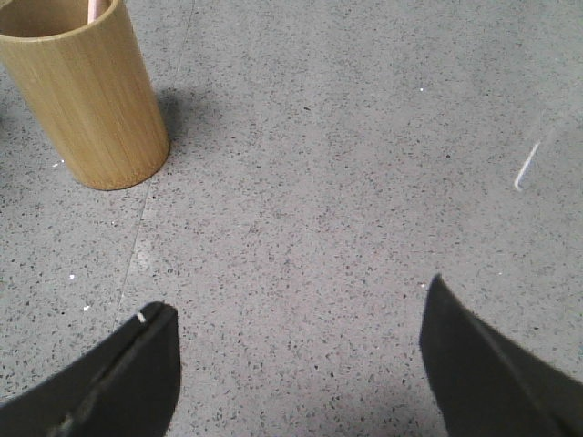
Q1. What's the camera's distance to the point at [52, 186]? A rough figure will do.
A1. 35 cm.

Q2. What's the camera's distance to the point at [169, 370]? A rough figure will do.
A2. 11 cm.

Q3. What's the camera's distance to the point at [362, 402]? A rough figure will do.
A3. 26 cm.

Q4. What's the camera's distance to the point at [175, 84]? A rough figure will do.
A4. 42 cm.

